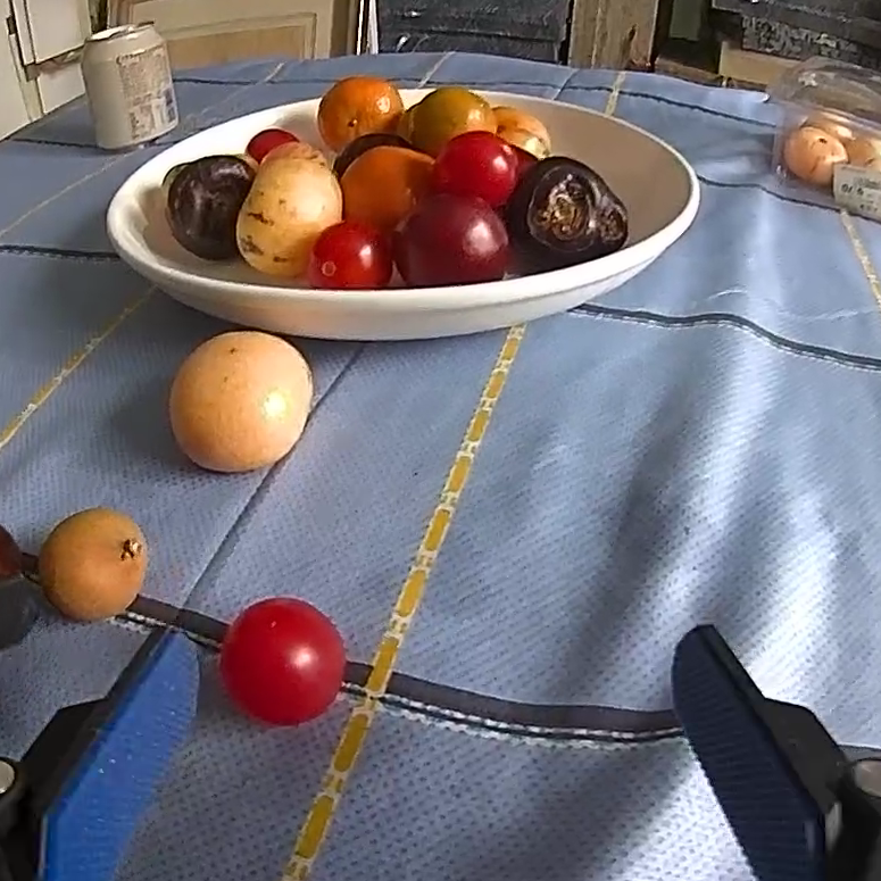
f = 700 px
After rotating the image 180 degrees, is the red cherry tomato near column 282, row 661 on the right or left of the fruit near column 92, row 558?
Left

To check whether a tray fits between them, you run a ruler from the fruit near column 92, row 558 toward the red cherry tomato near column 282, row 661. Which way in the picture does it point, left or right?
Right

